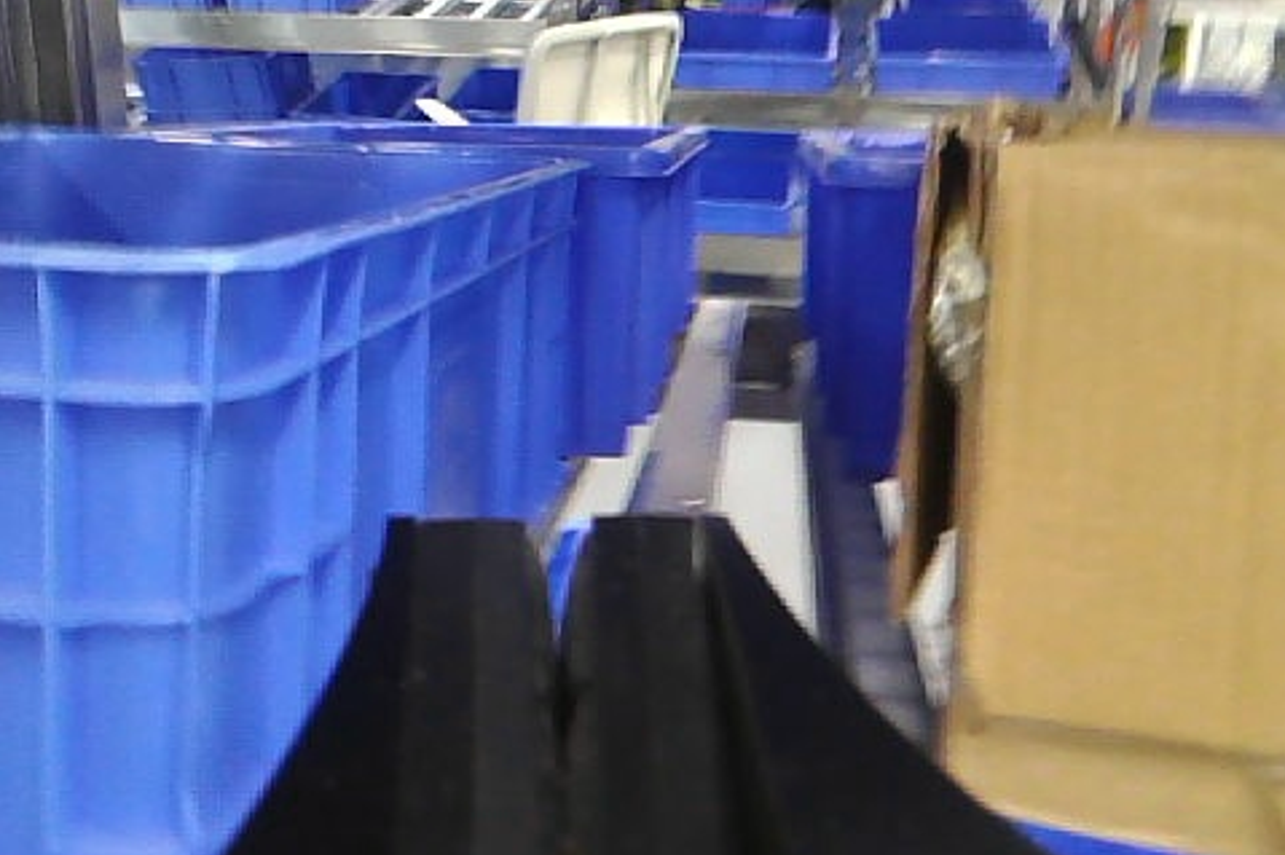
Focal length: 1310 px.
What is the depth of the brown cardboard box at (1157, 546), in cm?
35.5
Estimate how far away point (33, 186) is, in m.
0.700
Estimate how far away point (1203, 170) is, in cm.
33.6
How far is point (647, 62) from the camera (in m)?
2.360
